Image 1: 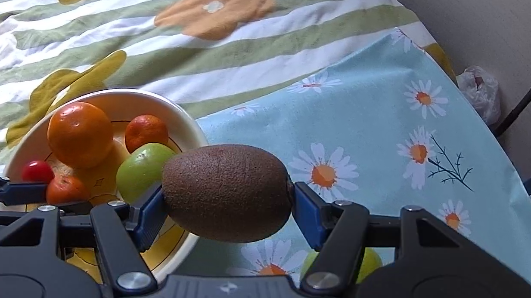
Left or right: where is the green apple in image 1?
Left.
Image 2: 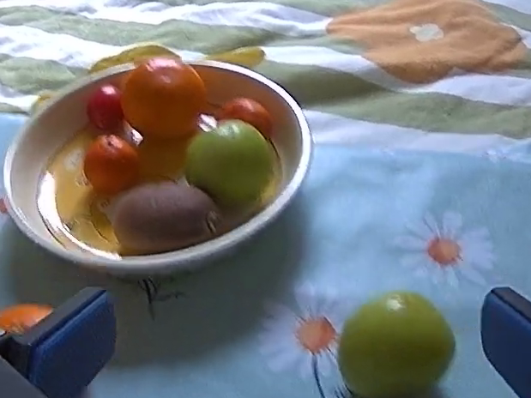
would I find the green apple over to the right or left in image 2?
Right.
